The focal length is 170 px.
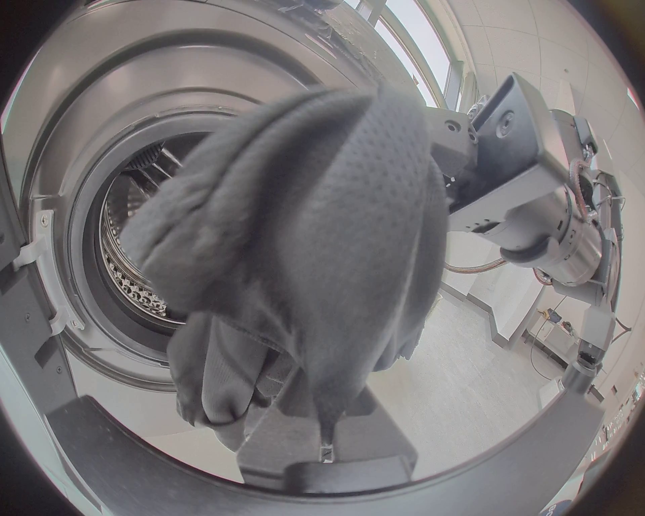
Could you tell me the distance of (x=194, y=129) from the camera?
9.7cm

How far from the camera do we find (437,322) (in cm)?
116.1

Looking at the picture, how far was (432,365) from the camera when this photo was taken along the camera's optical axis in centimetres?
72.6

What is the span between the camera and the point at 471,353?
883 mm

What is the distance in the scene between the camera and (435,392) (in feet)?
1.859

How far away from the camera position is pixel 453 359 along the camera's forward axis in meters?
0.800

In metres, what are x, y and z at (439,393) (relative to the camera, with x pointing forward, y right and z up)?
(0.561, 0.530, -0.613)

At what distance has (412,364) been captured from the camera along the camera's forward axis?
0.711 meters

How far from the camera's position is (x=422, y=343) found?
891 millimetres

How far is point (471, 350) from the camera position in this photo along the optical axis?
36.11 inches
